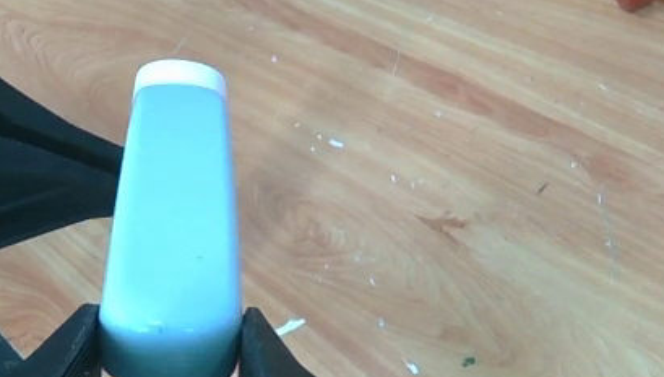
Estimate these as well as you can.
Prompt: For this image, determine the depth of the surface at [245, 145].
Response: approximately 0.405m

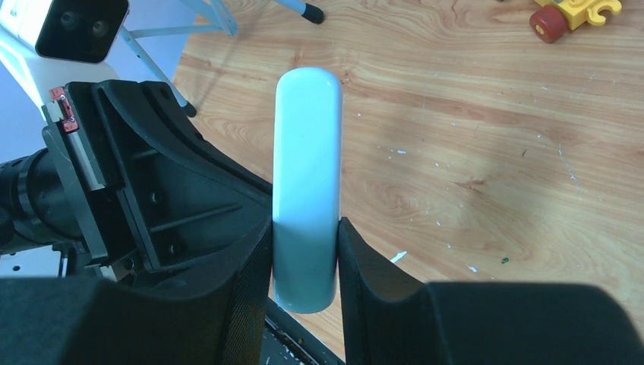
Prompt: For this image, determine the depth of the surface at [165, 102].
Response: approximately 0.186m

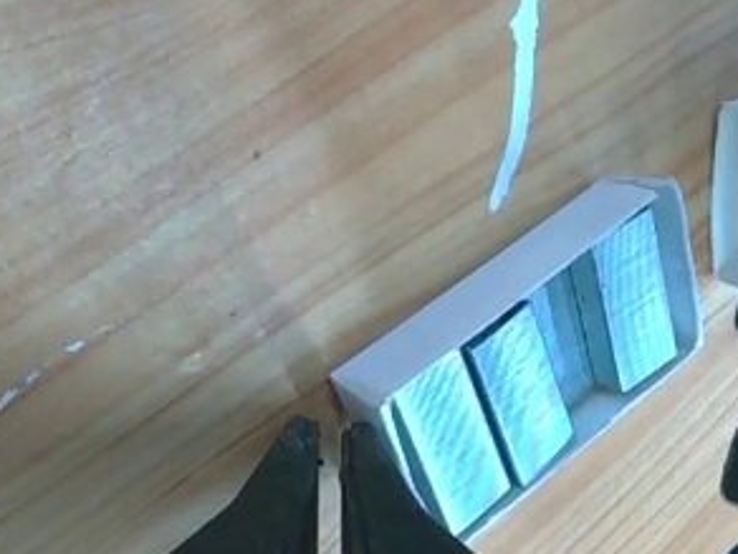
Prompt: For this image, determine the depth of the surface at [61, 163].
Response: approximately 0.124m

